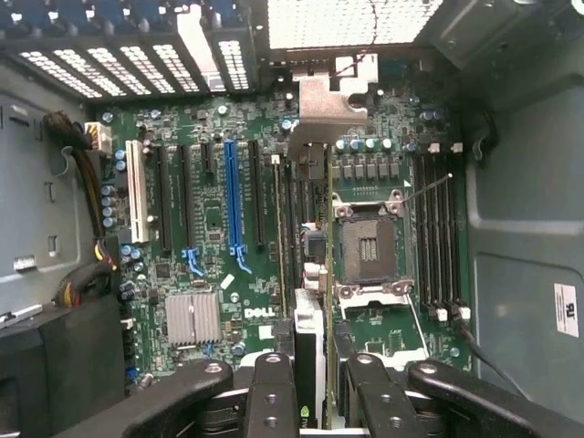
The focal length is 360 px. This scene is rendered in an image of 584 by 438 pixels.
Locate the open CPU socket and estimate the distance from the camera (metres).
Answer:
(367,249), 0.319 metres

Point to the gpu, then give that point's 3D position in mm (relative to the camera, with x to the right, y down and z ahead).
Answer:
[309,331], at (7, 40, 134)

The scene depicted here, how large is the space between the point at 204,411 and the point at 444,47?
281mm

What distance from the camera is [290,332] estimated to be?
136 millimetres

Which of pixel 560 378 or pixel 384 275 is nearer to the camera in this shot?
pixel 560 378

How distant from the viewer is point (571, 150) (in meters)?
0.209

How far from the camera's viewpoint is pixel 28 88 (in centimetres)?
23.7

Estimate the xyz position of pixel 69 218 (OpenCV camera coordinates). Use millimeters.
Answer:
(-171, -4, 276)

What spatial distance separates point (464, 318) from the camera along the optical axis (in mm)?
310

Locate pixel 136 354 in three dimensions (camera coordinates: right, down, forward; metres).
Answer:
(-0.136, 0.115, 0.314)

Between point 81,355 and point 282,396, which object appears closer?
point 282,396

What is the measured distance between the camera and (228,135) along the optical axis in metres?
0.315

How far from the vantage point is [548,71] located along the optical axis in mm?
220

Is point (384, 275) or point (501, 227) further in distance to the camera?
point (384, 275)

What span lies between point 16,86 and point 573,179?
0.347 metres

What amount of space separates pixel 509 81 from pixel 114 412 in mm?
302

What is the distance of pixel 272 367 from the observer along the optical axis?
10.2 centimetres

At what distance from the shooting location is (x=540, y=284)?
23.9cm

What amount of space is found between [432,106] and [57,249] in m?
0.327
